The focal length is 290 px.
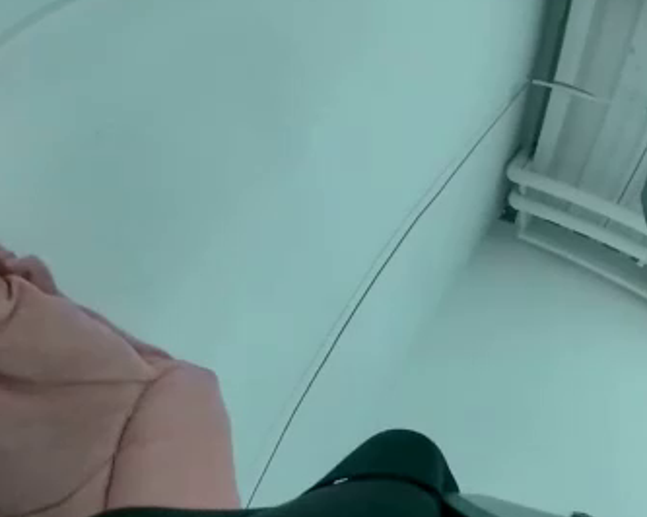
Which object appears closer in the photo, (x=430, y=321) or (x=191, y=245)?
(x=191, y=245)

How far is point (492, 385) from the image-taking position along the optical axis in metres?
1.079

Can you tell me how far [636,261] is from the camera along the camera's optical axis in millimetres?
1227

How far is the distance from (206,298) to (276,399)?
0.311m

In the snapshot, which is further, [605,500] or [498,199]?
[498,199]

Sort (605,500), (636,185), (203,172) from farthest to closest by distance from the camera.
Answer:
(636,185) → (605,500) → (203,172)

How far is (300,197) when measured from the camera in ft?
1.684

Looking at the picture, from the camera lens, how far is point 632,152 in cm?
106.9

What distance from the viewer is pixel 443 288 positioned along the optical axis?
137.4cm

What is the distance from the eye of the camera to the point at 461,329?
1.320 meters

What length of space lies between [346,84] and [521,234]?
1.575m

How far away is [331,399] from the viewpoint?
811mm

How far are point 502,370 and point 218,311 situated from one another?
1244mm

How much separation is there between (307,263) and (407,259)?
0.443 m

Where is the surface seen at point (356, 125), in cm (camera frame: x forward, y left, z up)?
(54.7, -4.9, 24.4)

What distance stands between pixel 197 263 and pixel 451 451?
1.170 m

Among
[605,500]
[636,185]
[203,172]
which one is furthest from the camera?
[636,185]

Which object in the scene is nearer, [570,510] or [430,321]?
[570,510]

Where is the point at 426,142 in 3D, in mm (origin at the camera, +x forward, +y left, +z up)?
(748, -248, 313)

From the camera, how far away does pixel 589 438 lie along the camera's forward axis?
749 mm

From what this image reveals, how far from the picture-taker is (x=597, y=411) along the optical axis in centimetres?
81.0

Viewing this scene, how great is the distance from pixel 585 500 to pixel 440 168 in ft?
4.769

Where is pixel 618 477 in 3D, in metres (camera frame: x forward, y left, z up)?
(0.578, -1.218, -0.890)
